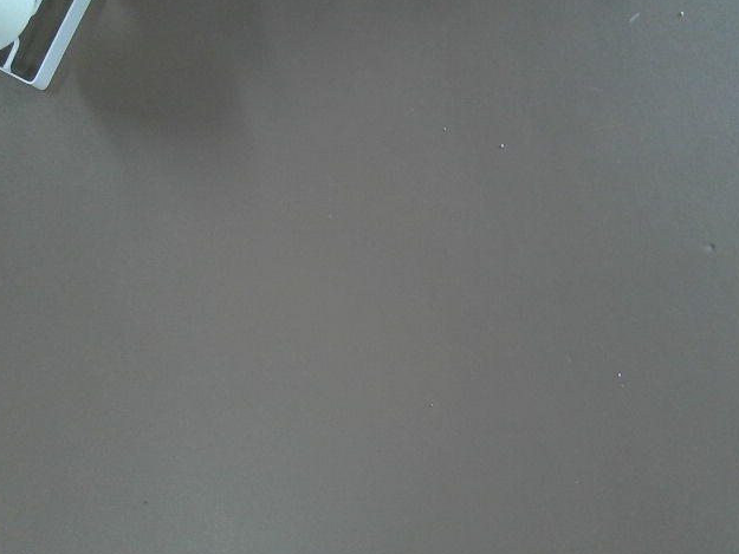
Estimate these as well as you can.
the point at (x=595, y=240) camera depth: 39 cm
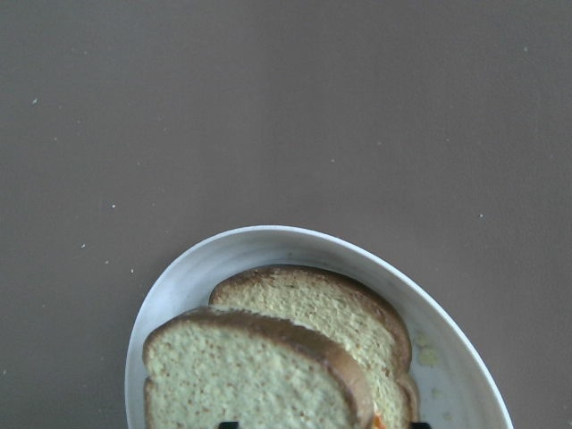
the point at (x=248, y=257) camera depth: 22 cm
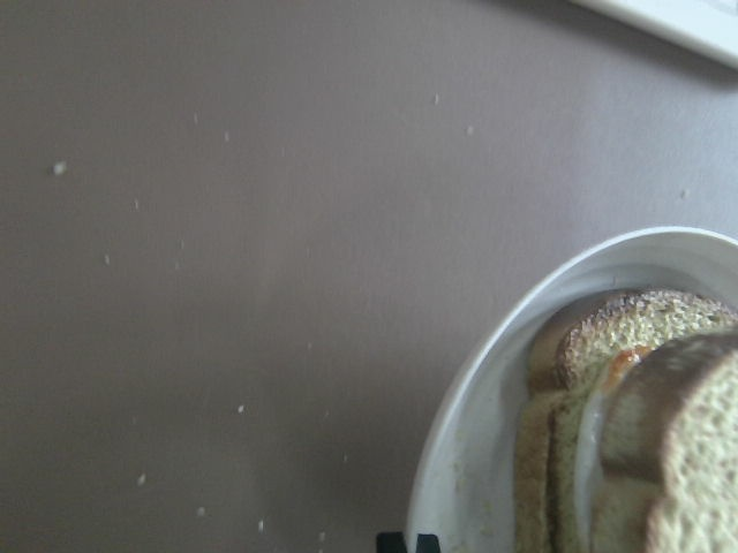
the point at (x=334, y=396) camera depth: 22 cm
